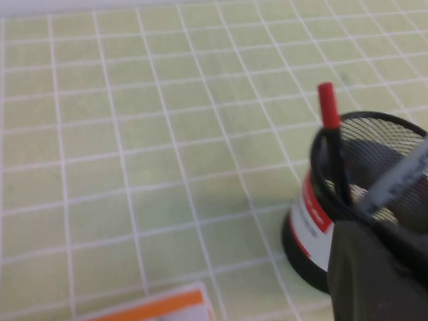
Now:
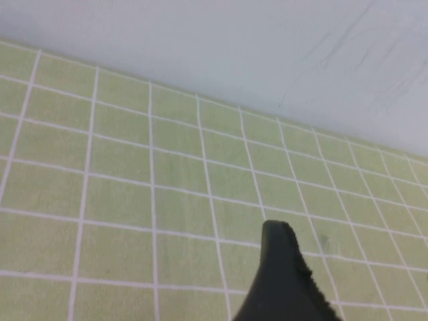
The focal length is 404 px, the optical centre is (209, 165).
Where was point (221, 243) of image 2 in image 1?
[263, 102]
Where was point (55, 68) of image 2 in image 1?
[107, 19]
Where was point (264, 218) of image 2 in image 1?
[293, 76]
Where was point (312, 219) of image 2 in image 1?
[333, 65]
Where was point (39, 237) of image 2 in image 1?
[144, 128]
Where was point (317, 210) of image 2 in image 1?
[336, 58]
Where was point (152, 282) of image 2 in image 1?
[223, 135]
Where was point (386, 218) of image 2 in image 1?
[399, 46]
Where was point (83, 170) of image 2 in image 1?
[154, 81]
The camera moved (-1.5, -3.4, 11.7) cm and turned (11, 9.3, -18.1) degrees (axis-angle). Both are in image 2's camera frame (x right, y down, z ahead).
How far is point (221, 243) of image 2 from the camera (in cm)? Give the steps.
In image 1: (263, 102)
Lens distortion: small
Corrected for the turn = (263, 102) rotated by (-11, -9.3, 18.1) degrees = (202, 188)
Disparity in y = 188 - 243 = -55 px
Pixels from centre = 188 - 165 = 23 px
Depth = (focal length · move down - pixels from centre · move ahead) / disparity = (404 · (-3.4) - 23 · 11.7) / (-55) = (-1373.6 - 269.1) / (-55) = -1642.7 / (-55) = 29.9 cm
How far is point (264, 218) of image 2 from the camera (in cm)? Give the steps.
In image 1: (293, 76)
Lens distortion: small
Corrected for the turn = (293, 76) rotated by (-11, -9.3, 18.1) degrees = (237, 174)
Disparity in y = 174 - 218 = -44 px
Pixels from centre = 174 - 165 = 9 px
Depth = (focal length · move down - pixels from centre · move ahead) / disparity = (404 · (-3.4) - 9 · 11.7) / (-44) = (-1373.6 - 105.3) / (-44) = -1478.9 / (-44) = 33.6 cm
